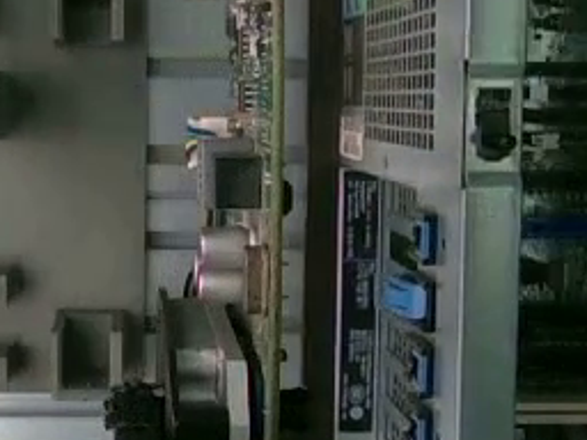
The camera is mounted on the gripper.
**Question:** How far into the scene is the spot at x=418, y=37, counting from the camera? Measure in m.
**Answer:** I'd estimate 0.294 m.

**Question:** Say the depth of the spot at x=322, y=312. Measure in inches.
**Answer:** Depth: 16.4 in.

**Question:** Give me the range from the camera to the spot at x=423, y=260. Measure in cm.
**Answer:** Depth: 28.2 cm.

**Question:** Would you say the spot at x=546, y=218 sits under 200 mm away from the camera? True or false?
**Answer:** false

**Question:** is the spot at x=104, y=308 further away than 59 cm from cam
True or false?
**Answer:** false

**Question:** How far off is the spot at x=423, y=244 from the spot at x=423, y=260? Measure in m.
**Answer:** ~0.005 m

